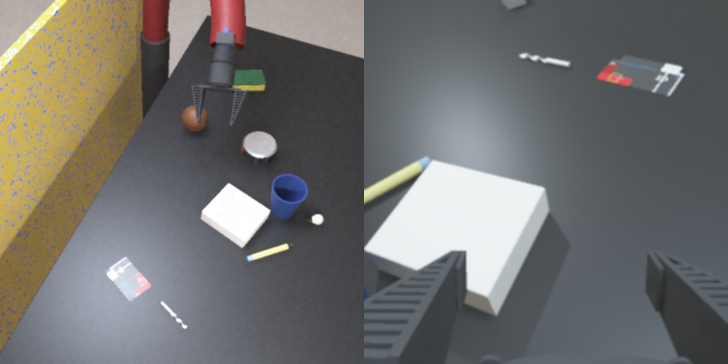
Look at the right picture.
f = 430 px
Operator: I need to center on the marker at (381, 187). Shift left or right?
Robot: Left.
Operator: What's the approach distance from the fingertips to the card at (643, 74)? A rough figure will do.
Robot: 35 cm.
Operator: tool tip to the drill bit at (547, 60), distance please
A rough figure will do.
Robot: 41 cm.
